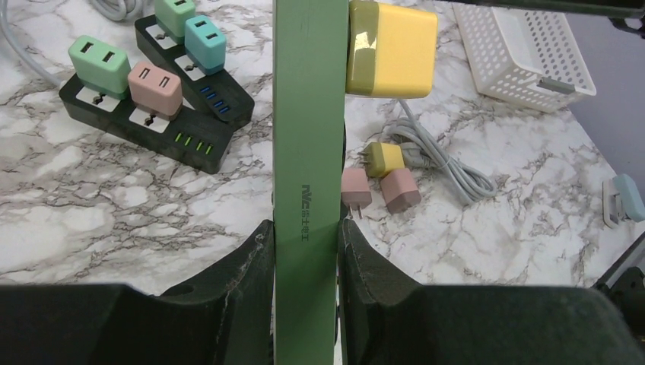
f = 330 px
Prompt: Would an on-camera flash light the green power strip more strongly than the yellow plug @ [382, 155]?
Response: yes

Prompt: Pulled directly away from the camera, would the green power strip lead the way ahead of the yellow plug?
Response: no

